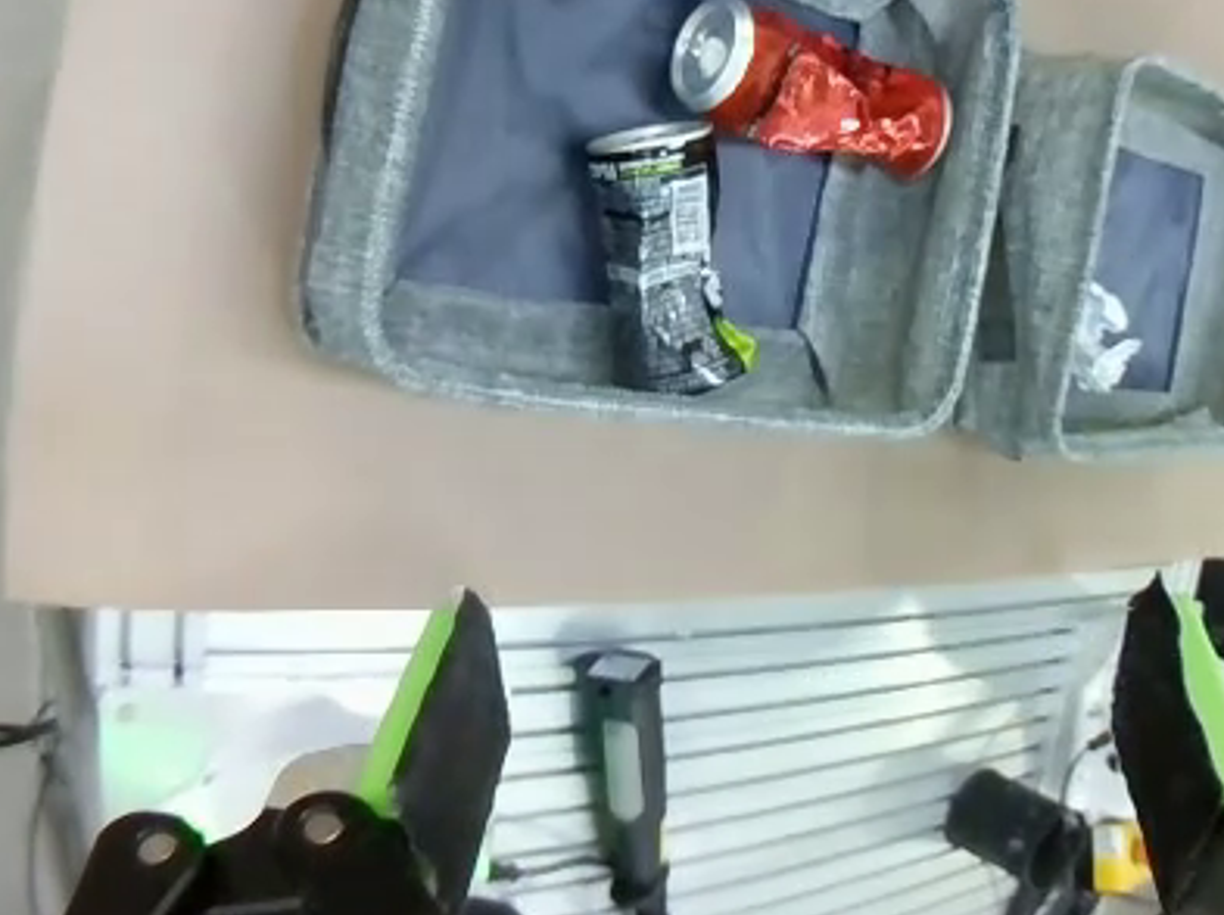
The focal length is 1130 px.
Estimate, in the real 3D scene, the distance from the crushed red can at (780,85) to the dark can at (655,185).
(1) 27.6 cm (2) 17.3 cm (3) 6.8 cm (4) 10.8 cm
-> 3
Does the crushed red can at (780,85) surpass 9 cm in width?
(1) No (2) Yes
-> 1
The dark can at (655,185) is how far from the camera?
(1) 44.5 cm (2) 24.7 cm
-> 1
